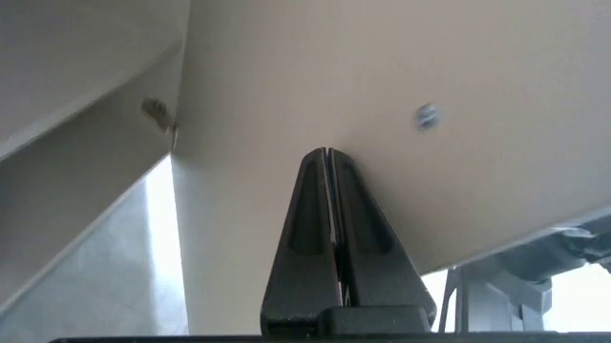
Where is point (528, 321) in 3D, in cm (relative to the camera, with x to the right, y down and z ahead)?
(27.1, 17.8, 36.9)

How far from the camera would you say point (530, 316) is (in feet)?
1.219

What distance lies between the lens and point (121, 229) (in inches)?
24.85

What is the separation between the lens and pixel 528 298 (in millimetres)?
379

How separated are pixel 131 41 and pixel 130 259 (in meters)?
0.426

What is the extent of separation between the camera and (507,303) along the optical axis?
1.243ft

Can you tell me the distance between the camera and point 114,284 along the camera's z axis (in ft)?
1.902

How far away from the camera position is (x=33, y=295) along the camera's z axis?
523mm

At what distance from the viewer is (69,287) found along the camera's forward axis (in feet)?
1.801

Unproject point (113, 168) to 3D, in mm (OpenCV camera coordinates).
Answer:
(-341, -11, 552)

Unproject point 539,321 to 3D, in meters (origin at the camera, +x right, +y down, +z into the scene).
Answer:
(0.284, 0.177, 0.368)

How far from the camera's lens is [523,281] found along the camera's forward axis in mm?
388

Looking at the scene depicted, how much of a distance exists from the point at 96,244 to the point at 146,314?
0.552ft

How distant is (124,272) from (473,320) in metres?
0.594

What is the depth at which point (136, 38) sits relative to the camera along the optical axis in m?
0.384
